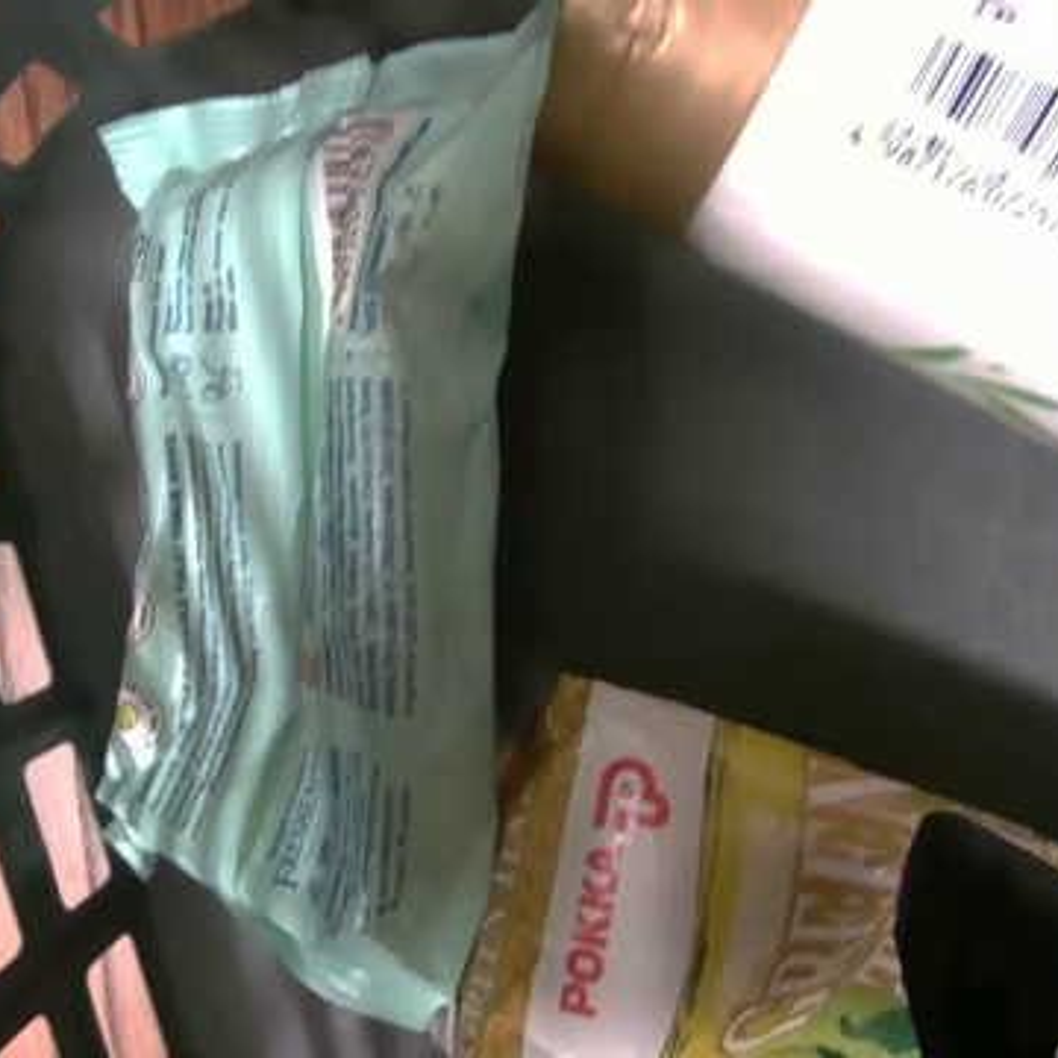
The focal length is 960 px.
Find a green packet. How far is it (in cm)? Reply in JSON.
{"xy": [324, 192], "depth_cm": 12.0}
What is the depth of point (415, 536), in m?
0.119
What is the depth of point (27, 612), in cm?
16.4
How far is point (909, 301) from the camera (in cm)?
11.5
